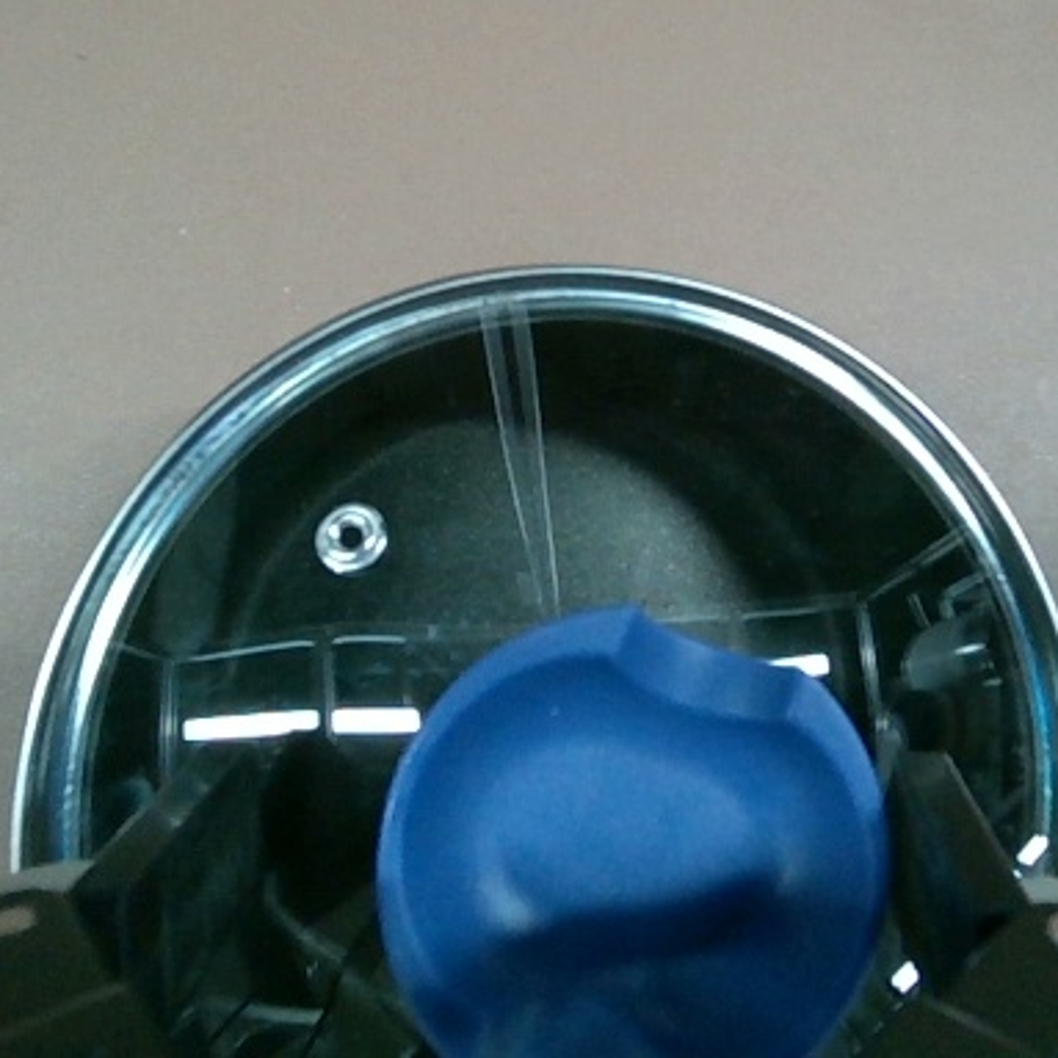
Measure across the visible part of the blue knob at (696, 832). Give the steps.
Physical size ≈ 5.9 cm
Opposite edges: (379, 832), (885, 832)
Size in the image = 885 - 379 = 506 px
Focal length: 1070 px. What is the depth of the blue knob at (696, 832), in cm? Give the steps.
Distance from the camera = focal length * physical size / size in the image = 1070 * 5.9 / 506 = 12.5 cm
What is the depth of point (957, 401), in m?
0.286
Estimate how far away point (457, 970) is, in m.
0.120
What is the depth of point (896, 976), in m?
0.142
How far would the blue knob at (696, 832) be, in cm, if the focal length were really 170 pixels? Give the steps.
Distance from the camera = focal length * physical size / size in the image = 170 * 5.9 / 506 = 2.0 cm
